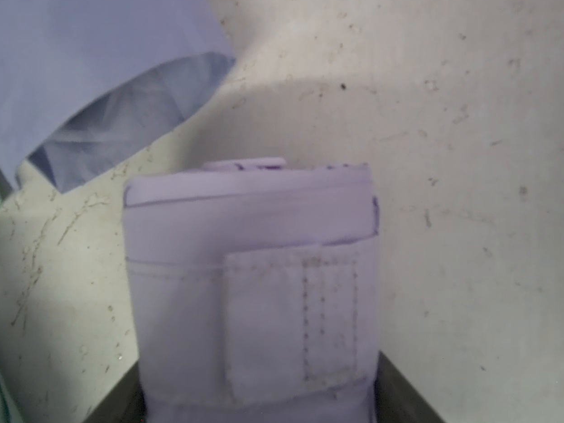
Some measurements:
> Say which is nearer to the lens: the surface at column 340, row 4 or the surface at column 73, row 44.
The surface at column 73, row 44.
> Say which is nearer to the lens: the surface at column 2, row 237 or the surface at column 42, row 72.
The surface at column 42, row 72.
> Depth estimate for the surface at column 243, row 7, please.
About 4.0 in.
